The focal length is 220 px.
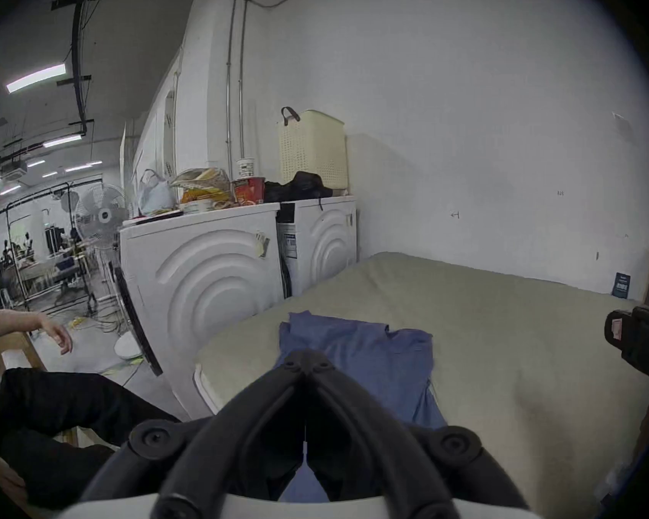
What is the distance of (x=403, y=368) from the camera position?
411 millimetres

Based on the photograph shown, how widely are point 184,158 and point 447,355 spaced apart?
2262 millimetres

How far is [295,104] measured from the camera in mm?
1504

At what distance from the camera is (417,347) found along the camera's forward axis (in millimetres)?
462

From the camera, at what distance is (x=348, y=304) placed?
0.705 m

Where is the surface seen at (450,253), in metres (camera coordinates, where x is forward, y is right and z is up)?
(1.141, 0.741, 0.034)

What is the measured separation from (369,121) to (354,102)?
0.628ft

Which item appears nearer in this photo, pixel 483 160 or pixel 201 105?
pixel 483 160

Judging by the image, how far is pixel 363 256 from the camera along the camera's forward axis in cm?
151.6

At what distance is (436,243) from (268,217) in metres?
0.964

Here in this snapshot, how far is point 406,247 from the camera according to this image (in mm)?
1303

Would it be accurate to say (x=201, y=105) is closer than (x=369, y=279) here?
No

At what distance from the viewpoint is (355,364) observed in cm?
43.5

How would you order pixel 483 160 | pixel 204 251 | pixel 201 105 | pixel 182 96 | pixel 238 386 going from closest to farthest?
pixel 238 386 < pixel 204 251 < pixel 483 160 < pixel 201 105 < pixel 182 96

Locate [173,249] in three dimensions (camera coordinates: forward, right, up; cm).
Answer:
(49.8, -41.2, 2.7)

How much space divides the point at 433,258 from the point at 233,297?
1.108 metres

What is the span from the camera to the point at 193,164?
1.455 m

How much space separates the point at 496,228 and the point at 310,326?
3.620 feet

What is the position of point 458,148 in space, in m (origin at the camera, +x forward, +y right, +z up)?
(0.956, 0.749, 0.607)

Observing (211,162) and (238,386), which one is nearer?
(238,386)

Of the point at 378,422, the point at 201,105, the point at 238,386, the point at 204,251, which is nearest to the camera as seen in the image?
the point at 378,422

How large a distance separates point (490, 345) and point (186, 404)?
3.178 ft

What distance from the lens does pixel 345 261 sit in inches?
50.02
